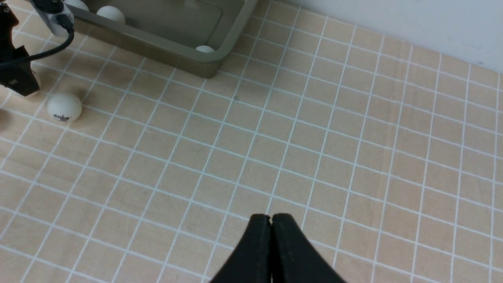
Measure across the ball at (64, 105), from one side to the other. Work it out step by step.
Real size ≈ 3.5 cm
Edge pixels: (64, 94), (64, 121)
Apparent size = 121 - 94 = 27 px
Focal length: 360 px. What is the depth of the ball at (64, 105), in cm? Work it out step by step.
Depth = focal length × real size / apparent size = 360 × 3.5 / 27 = 46.7 cm
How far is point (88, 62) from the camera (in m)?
0.52
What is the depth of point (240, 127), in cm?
49.8
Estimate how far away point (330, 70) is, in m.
0.55
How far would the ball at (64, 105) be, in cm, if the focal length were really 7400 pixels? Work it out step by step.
Depth = focal length × real size / apparent size = 7400 × 3.5 / 27 = 959.3 cm
